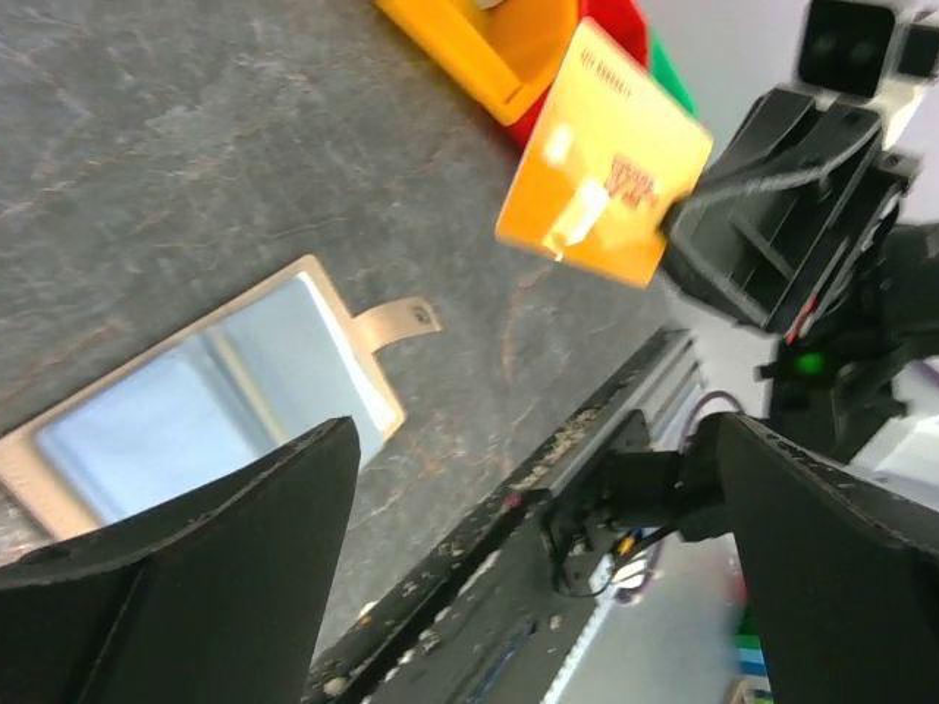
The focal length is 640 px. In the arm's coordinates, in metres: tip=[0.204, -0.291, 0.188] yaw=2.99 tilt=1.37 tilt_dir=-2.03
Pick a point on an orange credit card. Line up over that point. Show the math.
Orange credit card: pixel (615, 157)
Spot straight below the gripper: (153, 486)
Gap right in the image ≈ 0.015 m
Gap up in the image ≈ 0.078 m
Image right, in the arm's axes = (cos(yaw), sin(yaw)) = (cos(2.99), sin(2.99)) = (-0.989, 0.151)
Image up, in the arm's axes = (-sin(yaw), cos(yaw)) = (-0.151, -0.989)
Move = gap right × image right + gap up × image up = 0.015 × (-0.989, 0.151) + 0.078 × (-0.151, -0.989) = (-0.027, -0.075) m
New position = tip + move = (0.204, -0.291) + (-0.027, -0.075) = (0.177, -0.366) m
Distance to move = √((-0.027)² + (-0.075)²) = 0.080 m
Lined up before the move (within 0.02 m)? 0.080 ≥ 0.02, so no
